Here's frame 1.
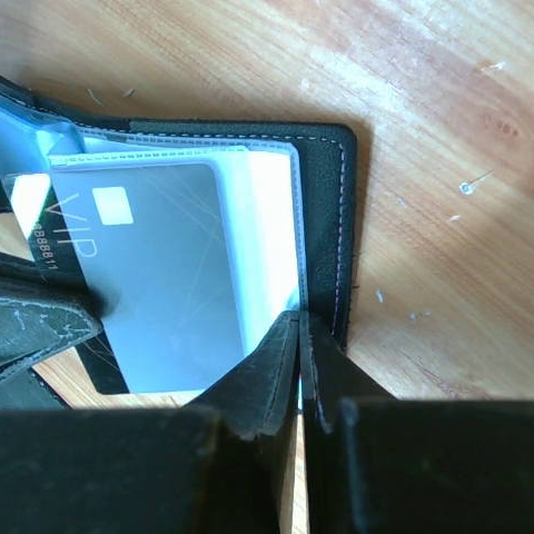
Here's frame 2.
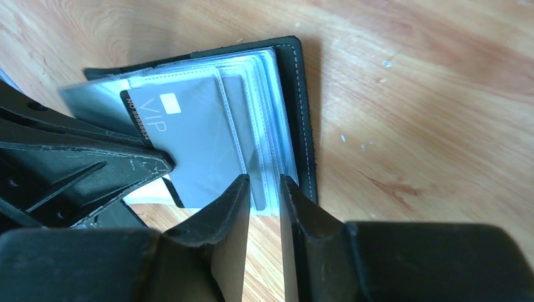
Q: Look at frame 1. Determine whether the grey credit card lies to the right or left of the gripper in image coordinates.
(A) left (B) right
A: (A)
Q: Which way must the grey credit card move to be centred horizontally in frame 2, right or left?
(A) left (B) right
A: (B)
